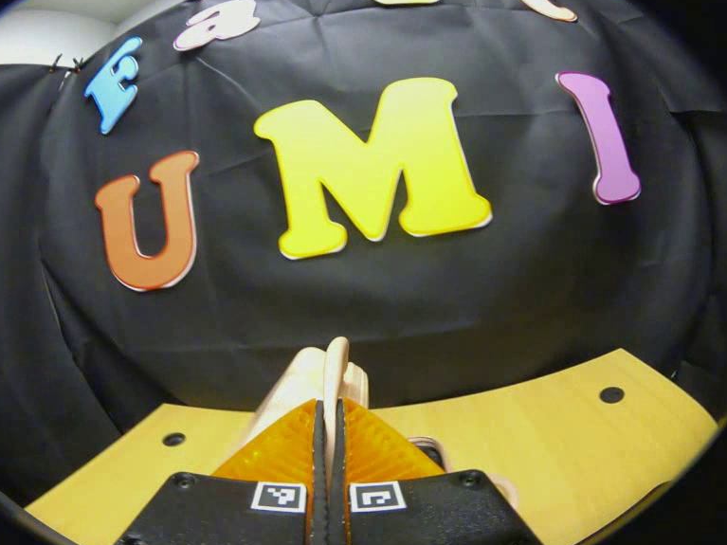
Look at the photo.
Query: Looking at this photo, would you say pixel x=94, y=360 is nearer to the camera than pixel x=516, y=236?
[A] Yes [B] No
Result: [B]
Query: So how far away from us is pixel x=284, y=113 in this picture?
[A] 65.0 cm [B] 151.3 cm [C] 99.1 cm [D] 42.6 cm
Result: [D]
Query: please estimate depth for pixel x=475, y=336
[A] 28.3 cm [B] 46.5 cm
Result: [B]
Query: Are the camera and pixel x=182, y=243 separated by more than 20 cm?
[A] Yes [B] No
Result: [A]
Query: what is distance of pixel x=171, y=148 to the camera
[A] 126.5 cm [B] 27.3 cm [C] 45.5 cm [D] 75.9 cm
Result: [C]
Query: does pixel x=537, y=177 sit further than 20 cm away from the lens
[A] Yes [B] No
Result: [A]
